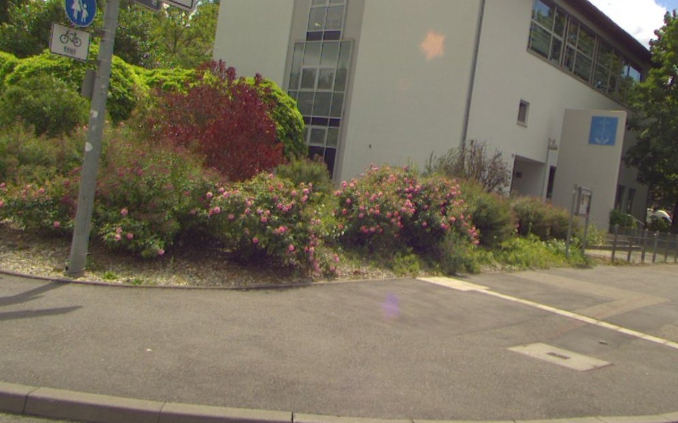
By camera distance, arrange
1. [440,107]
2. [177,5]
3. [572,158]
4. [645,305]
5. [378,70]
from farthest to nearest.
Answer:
[572,158], [378,70], [440,107], [645,305], [177,5]

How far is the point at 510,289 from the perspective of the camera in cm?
1060

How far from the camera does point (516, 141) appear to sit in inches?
1127

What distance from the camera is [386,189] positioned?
12.3 meters

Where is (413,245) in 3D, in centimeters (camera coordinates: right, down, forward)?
(138, 60, 1235)

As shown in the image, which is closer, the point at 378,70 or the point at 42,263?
the point at 42,263

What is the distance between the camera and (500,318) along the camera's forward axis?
322 inches

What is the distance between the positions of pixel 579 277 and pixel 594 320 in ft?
16.3

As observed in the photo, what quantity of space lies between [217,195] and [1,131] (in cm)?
661

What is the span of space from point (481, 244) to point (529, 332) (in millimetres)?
7063

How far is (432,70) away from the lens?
1035 inches

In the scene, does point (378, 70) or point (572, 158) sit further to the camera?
point (572, 158)

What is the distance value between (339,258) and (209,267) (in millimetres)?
2347

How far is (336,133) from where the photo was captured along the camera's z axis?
29584 millimetres

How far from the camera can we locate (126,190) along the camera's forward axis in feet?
28.0

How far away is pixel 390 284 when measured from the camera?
9.55 m

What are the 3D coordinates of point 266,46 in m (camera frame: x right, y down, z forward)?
(-3.49, -7.77, 33.00)

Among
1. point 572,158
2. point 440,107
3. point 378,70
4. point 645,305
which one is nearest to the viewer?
point 645,305

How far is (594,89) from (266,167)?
1076 inches

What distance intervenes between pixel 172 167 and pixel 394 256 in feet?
13.5

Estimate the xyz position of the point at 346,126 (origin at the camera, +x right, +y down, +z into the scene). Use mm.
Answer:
(366, -3584, 29326)

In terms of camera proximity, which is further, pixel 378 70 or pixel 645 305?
pixel 378 70

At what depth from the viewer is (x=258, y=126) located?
1134 centimetres
